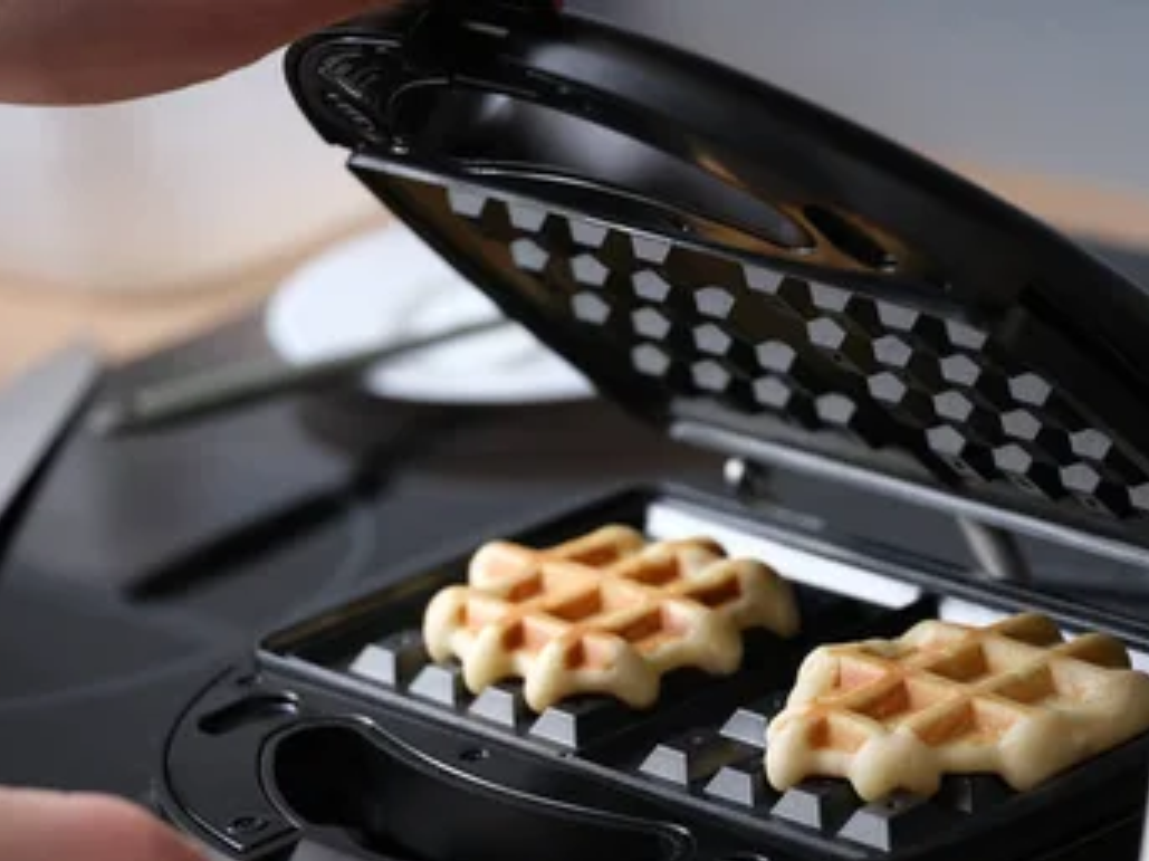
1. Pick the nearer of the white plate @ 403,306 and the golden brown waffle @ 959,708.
That would be the golden brown waffle.
